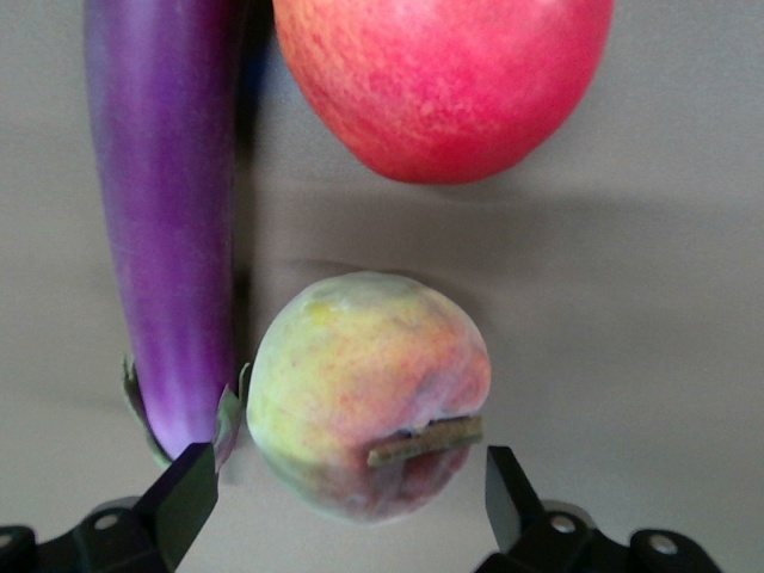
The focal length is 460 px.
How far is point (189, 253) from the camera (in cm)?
15.3
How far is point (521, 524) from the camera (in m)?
0.113
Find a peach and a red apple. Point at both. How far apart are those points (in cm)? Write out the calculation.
Peach: pixel (370, 382), depth ≈ 12.5 cm
Red apple: pixel (442, 90), depth ≈ 9.6 cm
Gap across the image ≈ 6.9 cm
Depth gap = 12.5 - 9.6 = 2.9 cm
Straight-line distance = √(gap across the image² + depth gap²) = √(6.9² + 2.9²) = 7.5 cm
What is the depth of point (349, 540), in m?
0.231
